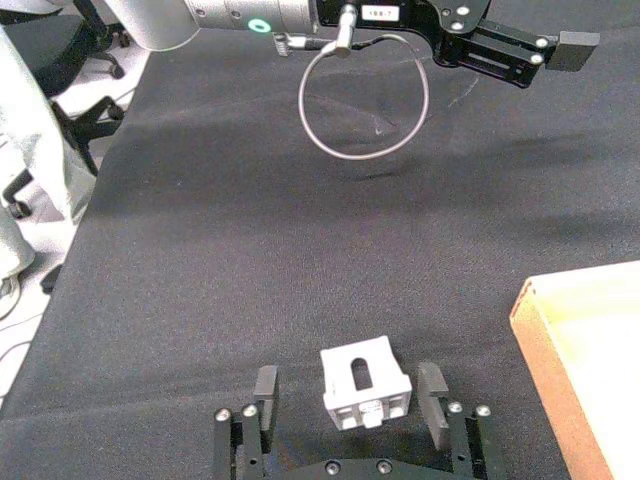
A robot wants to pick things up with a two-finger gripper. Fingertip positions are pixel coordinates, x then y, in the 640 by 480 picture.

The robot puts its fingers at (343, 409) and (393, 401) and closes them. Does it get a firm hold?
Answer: No

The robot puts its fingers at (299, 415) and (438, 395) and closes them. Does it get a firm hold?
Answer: Yes

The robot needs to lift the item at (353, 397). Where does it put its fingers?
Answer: [[361, 377], [377, 443]]

